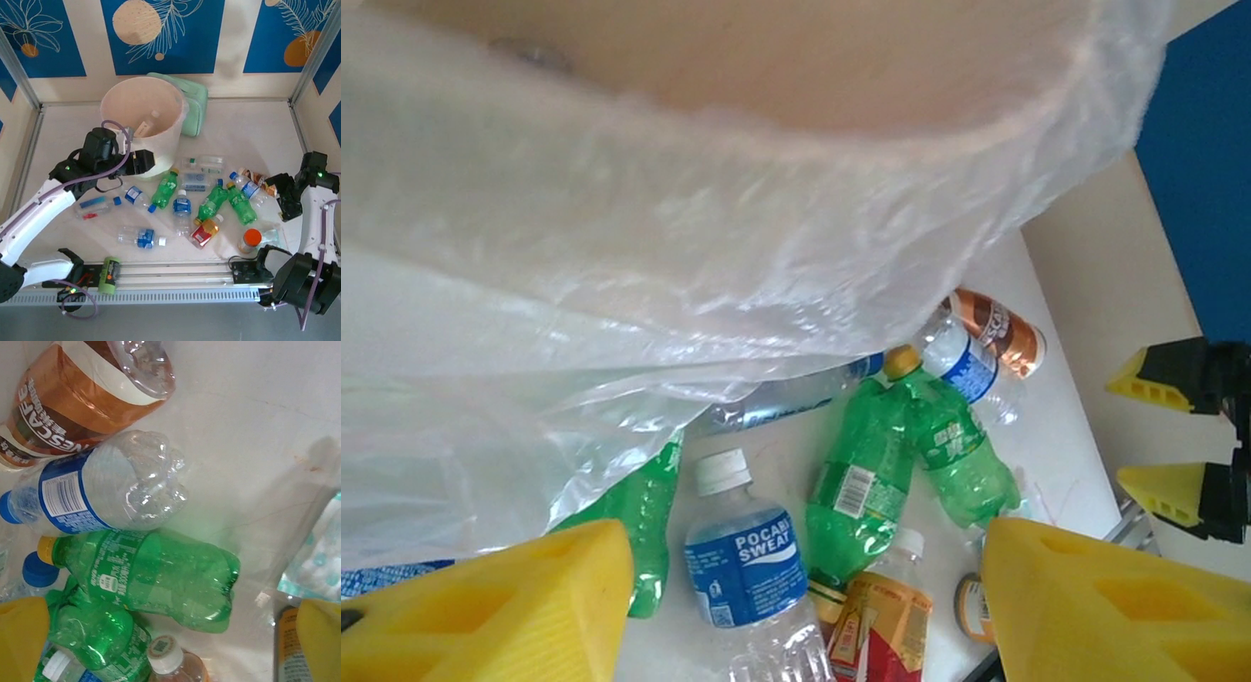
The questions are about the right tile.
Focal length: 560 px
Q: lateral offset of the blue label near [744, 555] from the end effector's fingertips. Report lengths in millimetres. 30 millimetres left
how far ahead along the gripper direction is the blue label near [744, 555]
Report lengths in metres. around 0.145 metres
